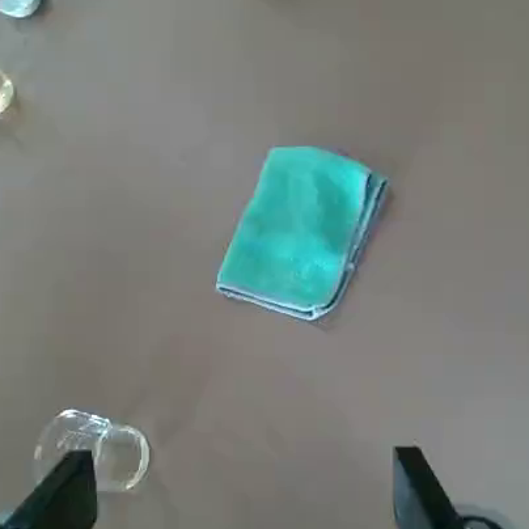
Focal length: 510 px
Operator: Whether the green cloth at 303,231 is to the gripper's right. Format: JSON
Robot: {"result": true}
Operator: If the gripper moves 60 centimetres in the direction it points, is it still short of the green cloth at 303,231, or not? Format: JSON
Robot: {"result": false}
